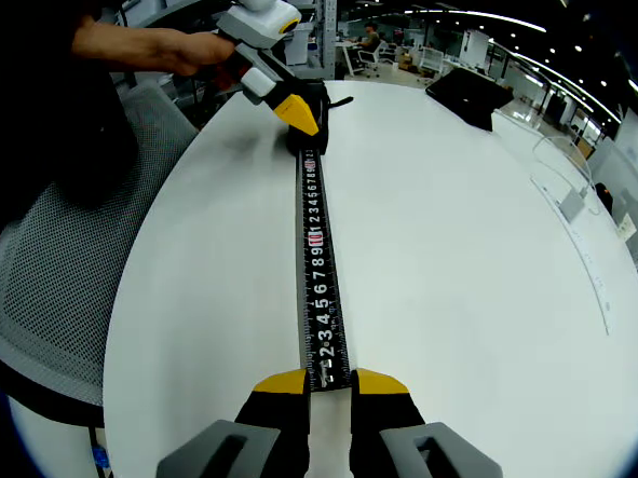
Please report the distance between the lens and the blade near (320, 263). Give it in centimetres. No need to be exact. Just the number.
16

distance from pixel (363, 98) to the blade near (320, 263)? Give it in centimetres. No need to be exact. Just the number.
41

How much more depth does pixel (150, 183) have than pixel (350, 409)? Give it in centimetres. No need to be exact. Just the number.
15

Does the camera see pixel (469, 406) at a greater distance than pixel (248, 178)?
Nope

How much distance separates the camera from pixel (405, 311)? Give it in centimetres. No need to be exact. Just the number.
15

